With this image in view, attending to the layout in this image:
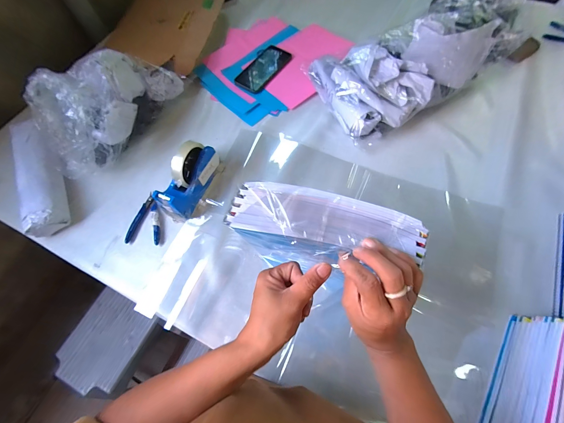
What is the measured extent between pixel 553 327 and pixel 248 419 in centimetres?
44.5

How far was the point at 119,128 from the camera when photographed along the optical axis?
54.9cm

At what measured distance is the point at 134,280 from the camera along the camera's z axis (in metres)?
0.503

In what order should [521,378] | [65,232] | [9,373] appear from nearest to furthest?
[521,378] < [65,232] < [9,373]

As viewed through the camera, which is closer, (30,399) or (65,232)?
(65,232)

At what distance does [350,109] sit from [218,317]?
0.505 metres

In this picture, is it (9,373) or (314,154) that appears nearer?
(314,154)

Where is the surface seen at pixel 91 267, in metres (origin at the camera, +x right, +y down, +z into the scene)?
(-0.387, 0.114, 0.520)

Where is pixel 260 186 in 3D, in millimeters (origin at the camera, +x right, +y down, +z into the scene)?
(-25, -29, 293)

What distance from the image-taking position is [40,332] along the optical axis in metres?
1.112

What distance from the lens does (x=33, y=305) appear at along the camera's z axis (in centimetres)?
105.4

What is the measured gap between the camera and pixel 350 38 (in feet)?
2.504

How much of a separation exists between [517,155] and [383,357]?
580 mm

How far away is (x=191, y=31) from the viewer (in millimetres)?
712

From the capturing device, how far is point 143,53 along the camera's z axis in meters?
0.666

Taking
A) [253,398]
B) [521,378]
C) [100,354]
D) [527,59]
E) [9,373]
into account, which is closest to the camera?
[253,398]

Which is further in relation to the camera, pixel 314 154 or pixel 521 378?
pixel 314 154

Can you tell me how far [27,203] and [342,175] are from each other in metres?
0.648

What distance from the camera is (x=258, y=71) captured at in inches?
27.75

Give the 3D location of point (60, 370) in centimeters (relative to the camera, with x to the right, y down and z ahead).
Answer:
(-69.5, 49.9, 80.3)

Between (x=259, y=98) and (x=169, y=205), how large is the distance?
37.2 centimetres

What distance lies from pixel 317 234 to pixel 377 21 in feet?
2.676

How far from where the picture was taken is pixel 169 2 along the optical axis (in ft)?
2.380
